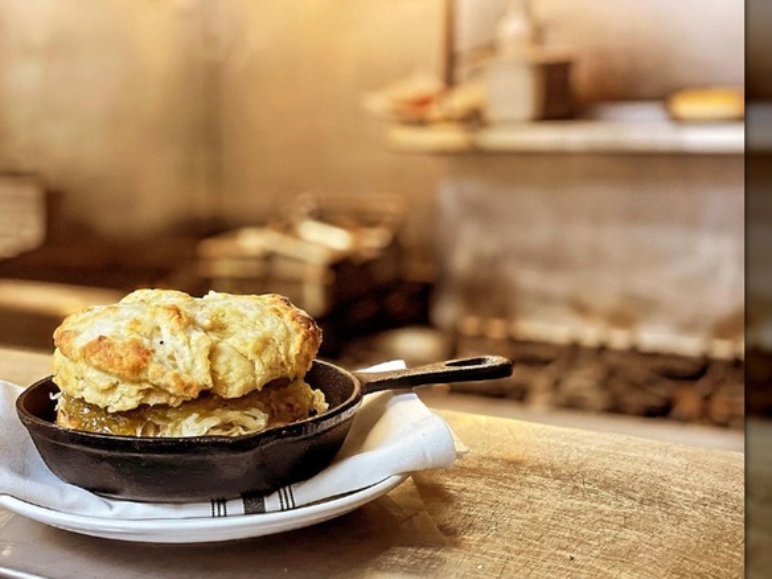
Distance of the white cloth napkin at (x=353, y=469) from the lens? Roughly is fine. 77 cm
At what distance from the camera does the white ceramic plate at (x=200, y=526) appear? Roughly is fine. 72 cm
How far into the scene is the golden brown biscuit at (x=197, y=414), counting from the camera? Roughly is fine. 74 cm
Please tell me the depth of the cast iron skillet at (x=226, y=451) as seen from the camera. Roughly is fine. 71 cm
